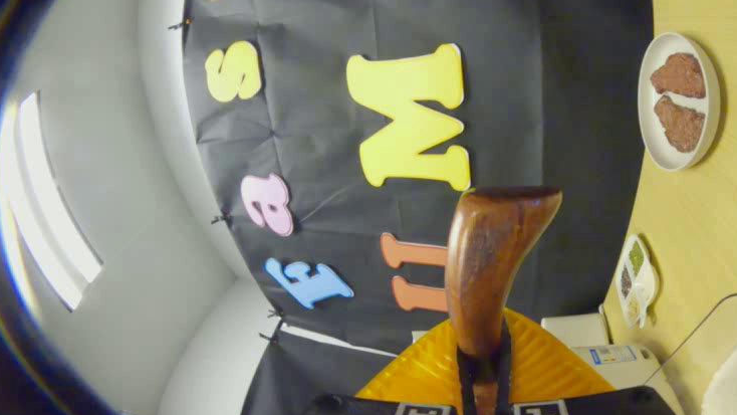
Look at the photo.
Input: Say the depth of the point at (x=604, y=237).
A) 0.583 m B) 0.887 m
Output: A
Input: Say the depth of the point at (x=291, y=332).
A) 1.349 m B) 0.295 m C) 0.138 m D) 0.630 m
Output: A
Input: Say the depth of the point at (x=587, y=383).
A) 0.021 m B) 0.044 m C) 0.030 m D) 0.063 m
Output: D
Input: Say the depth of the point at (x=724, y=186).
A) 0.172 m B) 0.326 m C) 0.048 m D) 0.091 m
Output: A
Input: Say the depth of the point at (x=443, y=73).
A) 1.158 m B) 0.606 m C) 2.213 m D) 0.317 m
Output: B
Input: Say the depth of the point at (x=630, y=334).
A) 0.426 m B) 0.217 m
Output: A
